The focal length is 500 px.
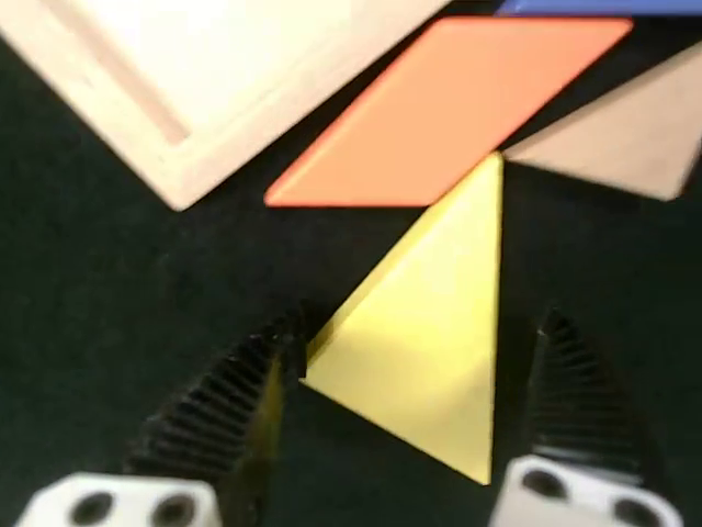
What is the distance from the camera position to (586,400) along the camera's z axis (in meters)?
0.092

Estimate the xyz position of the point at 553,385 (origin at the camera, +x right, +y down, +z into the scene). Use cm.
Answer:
(4.0, 2.5, 9.5)

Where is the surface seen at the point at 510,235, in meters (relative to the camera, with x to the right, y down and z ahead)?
(0.039, -0.005, 0.118)

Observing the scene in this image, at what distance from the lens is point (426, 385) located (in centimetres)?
12.4

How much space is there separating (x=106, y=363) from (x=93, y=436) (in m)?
0.026

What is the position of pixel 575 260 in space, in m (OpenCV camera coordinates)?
(0.056, 0.001, 0.122)

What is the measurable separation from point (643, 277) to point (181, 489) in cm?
11.4

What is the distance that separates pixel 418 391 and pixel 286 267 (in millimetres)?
45

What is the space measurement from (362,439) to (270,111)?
0.095 m

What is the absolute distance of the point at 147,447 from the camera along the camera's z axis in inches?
3.34

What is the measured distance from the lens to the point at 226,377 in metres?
0.100

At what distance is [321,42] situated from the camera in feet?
0.313

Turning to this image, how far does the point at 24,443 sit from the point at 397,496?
110 millimetres

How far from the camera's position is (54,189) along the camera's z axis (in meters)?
0.110

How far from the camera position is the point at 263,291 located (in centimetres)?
12.2

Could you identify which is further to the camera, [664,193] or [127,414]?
[127,414]

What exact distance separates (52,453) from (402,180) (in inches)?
4.97

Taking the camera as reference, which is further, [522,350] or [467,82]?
[522,350]

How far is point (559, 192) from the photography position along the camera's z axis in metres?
0.114

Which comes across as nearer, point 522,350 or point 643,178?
point 643,178

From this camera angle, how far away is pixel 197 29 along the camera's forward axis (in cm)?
9.6
